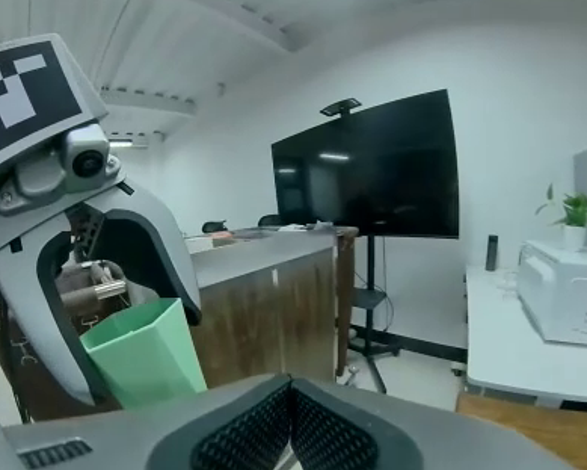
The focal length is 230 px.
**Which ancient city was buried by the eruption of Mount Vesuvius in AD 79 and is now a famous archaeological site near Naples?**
Pompeii

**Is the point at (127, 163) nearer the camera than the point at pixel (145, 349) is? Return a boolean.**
false

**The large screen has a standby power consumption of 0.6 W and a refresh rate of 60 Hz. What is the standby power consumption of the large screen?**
0.6 W

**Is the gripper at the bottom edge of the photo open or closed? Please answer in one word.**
Closed

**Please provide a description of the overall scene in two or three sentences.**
The photo shows an indoor room with white walls, a large dark screen on a wheeled stand, and a wooden-sided counter. On the left, a robotic device with a camera and a black-and-white marker is beside a green open-topped container. On the right, a white table holds a white appliance and a potted plant.

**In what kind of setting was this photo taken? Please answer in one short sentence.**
It was taken indoors, in a room resembling an office or laboratory.

